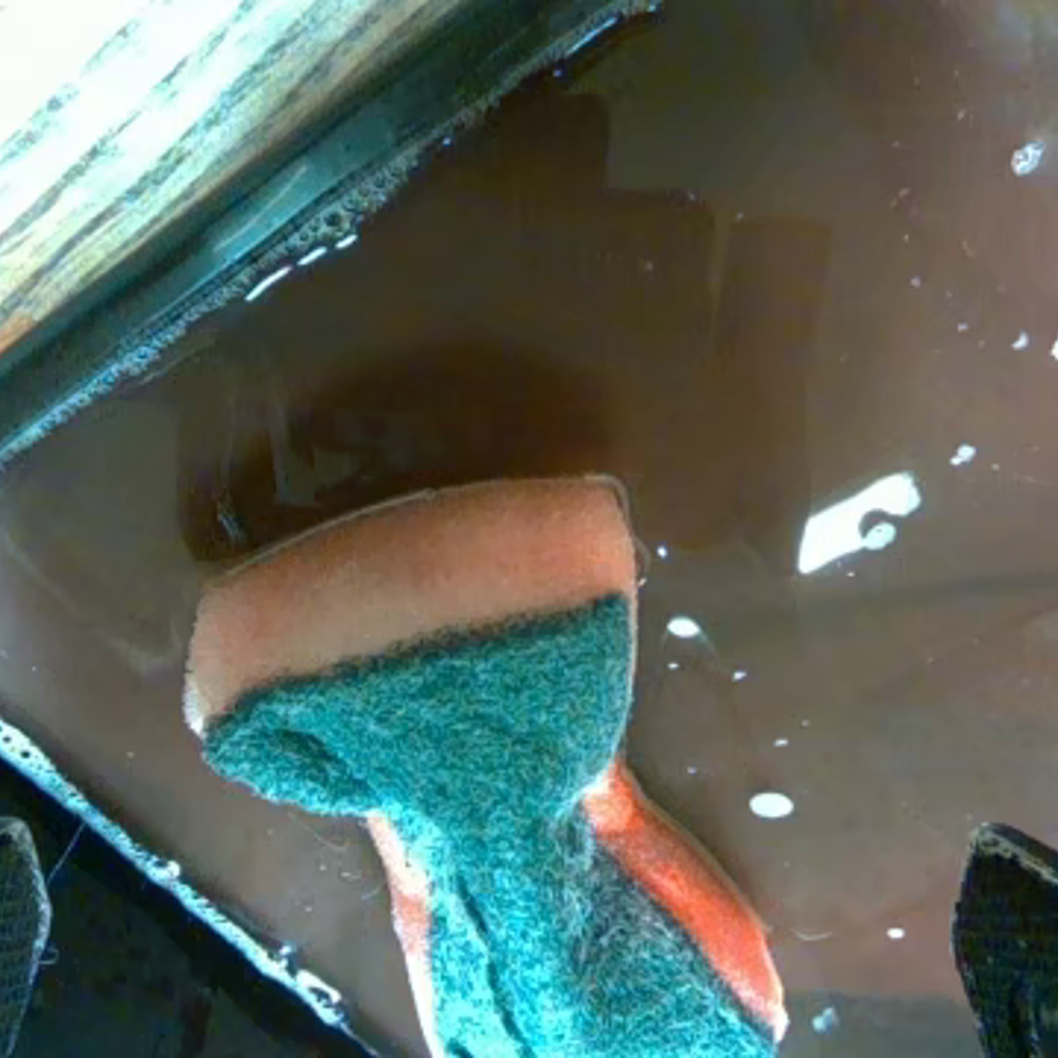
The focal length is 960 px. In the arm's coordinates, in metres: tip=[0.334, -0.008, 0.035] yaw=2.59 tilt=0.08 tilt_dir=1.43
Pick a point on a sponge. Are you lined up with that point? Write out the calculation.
Sponge: pixel (415, 648)
Going straight down, the gripper lands at: (489, 786)
Error right in the image ≈ -0.007 m
Error up in the image ≈ 0.018 m
Image right, in the arm's axes = (cos(yaw), sin(yaw)) = (cos(2.59), sin(2.59)) = (-0.852, 0.524)
Image up, in the arm's axes = (-sin(yaw), cos(yaw)) = (-0.524, -0.852)
Move = error right × image right + error up × image up = -0.007 × (-0.852, 0.524) + 0.018 × (-0.524, -0.852) = (-0.003, -0.019) m
Goal = tip + move = (0.334, -0.008) + (-0.003, -0.019) = (0.331, -0.027) m
Length of the move = √((-0.003)² + (-0.019)²) = 0.019 m
Lined up (within 0.02 m)? 0.019 < 0.02, so yes
